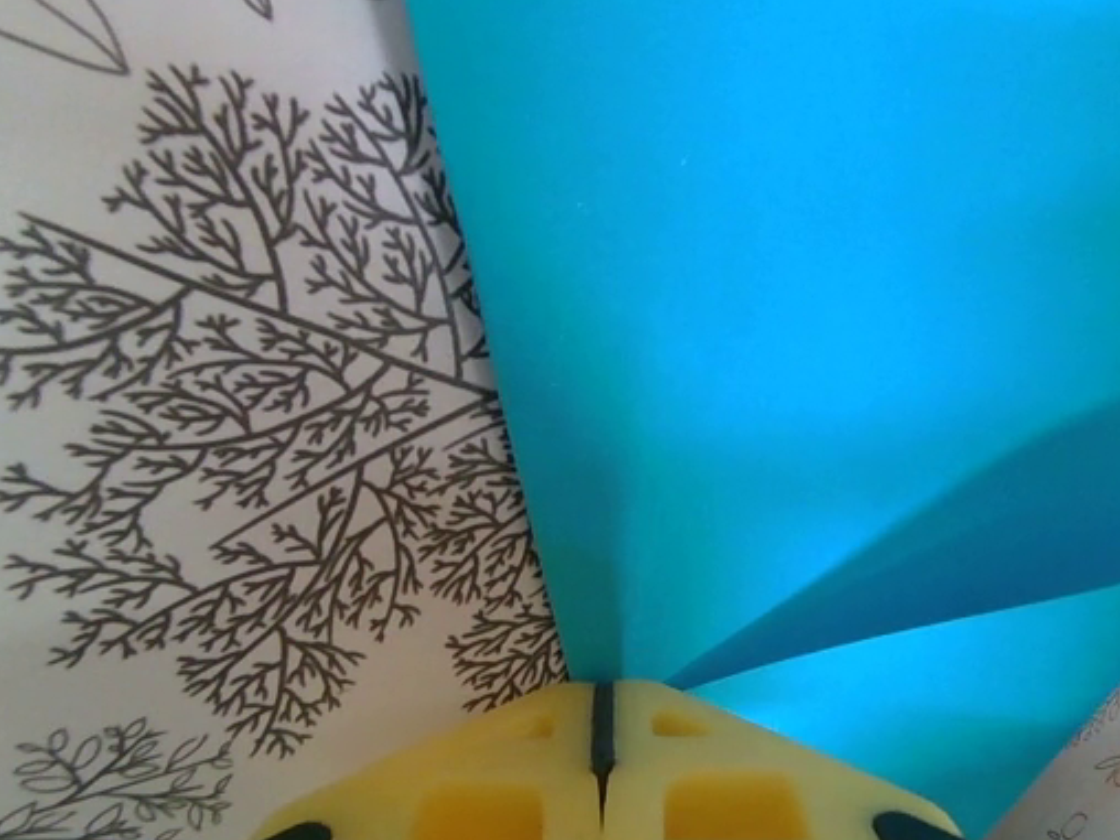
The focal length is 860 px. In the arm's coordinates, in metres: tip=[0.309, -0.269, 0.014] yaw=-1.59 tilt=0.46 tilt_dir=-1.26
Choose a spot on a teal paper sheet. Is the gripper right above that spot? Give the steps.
Teal paper sheet: pixel (838, 173)
Spot straight below the gripper: (601, 721)
Error right in the picture: about 0.026 m
Error up in the picture: about 0.058 m
Picture right, in the arm's axes = (cos(yaw), sin(yaw)) = (cos(-1.59), sin(-1.59)) = (-0.019, -1.000)
Picture up, in the arm's axes = (-sin(yaw), cos(yaw)) = (1.000, -0.019)
Move = error right * picture right + error up * picture up = 0.026 * (-0.019, -1.000) + 0.058 * (1.000, -0.019) = (0.058, -0.027) m
Goal = tip + move = (0.309, -0.269) + (0.058, -0.027) = (0.367, -0.296) m
Length of the move = sqrt(0.058^2 + (-0.027)^2) = 0.064 m
Lined up (within 0.02 m)? 0.064 >= 0.02, so no
